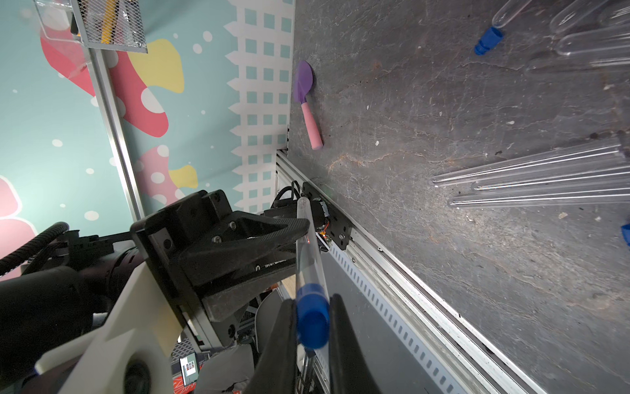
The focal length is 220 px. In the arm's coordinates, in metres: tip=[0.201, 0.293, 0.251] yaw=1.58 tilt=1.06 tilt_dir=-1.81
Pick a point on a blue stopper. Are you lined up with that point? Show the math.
Blue stopper: at (493, 36)
Going straight down, the gripper lands at: (530, 215)
Error right in the picture ≈ -0.050 m
Error up in the picture ≈ 0.156 m
Picture right, in the arm's axes = (cos(yaw), sin(yaw)) = (cos(1.58), sin(1.58)) = (-0.009, 1.000)
Picture up, in the arm's axes = (-sin(yaw), cos(yaw)) = (-1.000, -0.009)
Move = error right · picture right + error up · picture up = -0.050 · (-0.009, 1.000) + 0.156 · (-1.000, -0.009) = (-0.156, -0.051) m
Target = tip + move = (0.201, 0.293) + (-0.156, -0.051) = (0.045, 0.242) m
Length of the move = √((-0.156)² + (-0.051)²) = 0.164 m
Lined up (within 0.02 m)? 0.164 ≥ 0.02, so no
